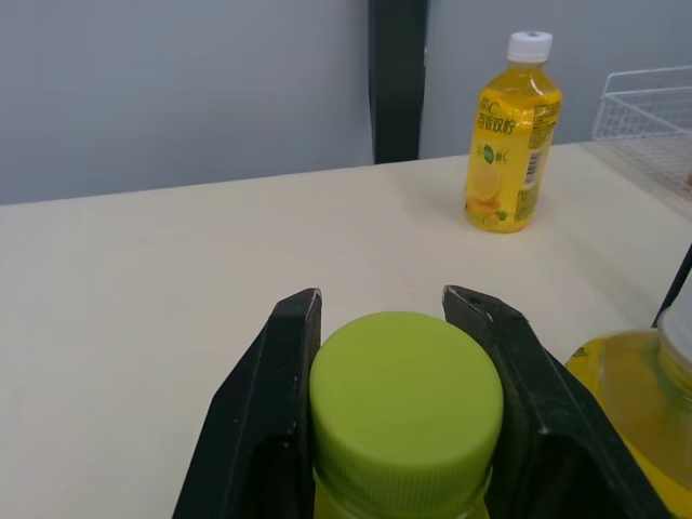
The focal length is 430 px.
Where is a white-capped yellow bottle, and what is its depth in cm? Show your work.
Location: (520, 102)
Edge pixels: (491, 230), (535, 32)
Apparent size = sqrt((535 - 491)^2 + (230 - 32)^2) = 203 px
True size ≈ 15.6 cm
Depth = focal length * true size / apparent size = 430 * 15.6 / 203 = 33.0 cm
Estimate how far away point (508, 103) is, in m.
0.32
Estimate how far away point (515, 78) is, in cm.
31.8
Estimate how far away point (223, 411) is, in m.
0.06
